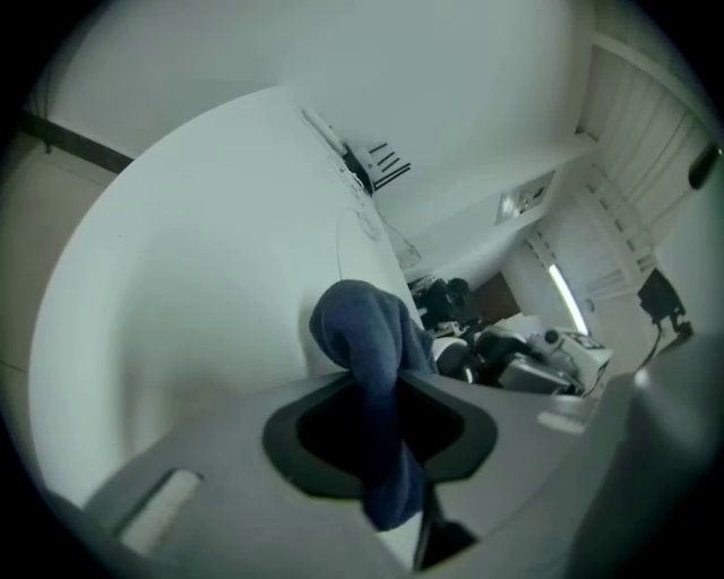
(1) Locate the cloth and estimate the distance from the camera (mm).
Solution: [363, 329], 90 mm
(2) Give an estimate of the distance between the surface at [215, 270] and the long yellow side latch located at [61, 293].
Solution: I can't answer that: there isn't a long yellow side latch in the photo.
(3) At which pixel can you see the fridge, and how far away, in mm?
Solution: I don't see a fridge.
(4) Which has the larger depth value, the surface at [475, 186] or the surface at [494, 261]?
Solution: It would be the surface at [494, 261].
